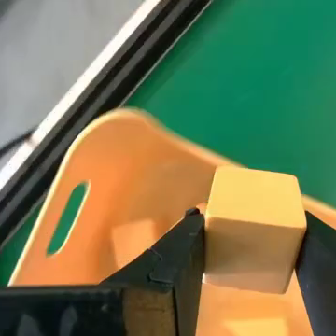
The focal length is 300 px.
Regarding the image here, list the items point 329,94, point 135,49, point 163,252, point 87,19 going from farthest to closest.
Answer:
1. point 87,19
2. point 135,49
3. point 329,94
4. point 163,252

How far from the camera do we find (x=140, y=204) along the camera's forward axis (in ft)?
0.70

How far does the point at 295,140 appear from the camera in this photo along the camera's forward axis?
0.21 metres

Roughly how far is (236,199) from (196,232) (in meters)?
0.02

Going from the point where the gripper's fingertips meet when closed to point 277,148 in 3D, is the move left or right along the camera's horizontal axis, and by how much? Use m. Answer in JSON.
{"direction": "right", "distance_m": 0.051}

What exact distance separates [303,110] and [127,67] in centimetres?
13.6

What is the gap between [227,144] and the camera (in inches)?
8.78

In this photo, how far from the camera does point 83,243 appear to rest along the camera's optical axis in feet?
0.67

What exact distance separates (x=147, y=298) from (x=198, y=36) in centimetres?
22.7

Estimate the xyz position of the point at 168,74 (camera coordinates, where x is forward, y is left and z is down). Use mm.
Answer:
(240, -1, -73)

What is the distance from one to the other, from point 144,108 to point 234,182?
161 millimetres

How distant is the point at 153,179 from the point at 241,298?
0.348 feet

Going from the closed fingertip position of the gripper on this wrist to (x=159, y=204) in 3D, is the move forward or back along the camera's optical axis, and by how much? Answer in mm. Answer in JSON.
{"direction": "forward", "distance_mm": 113}

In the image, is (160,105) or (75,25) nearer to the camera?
(160,105)

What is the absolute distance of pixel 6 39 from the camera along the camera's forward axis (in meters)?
1.32

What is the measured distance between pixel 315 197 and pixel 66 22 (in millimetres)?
1301

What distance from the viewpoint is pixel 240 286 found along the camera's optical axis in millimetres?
95

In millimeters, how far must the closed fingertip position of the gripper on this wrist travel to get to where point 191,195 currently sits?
117

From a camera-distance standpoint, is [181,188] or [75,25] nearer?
[181,188]

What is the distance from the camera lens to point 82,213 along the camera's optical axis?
20.1 cm

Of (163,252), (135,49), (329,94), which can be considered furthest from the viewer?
(135,49)

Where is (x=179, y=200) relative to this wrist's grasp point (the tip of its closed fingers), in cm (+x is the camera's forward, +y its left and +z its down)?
(11.8, 2.0, 0.4)

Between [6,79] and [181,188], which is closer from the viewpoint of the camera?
[181,188]

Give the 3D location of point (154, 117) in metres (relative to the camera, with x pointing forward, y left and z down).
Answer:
(0.242, 0.010, -0.040)

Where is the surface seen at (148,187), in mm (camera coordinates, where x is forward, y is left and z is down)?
(220, 13, 14)

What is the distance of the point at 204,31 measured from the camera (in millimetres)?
235

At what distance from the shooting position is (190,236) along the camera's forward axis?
82 millimetres
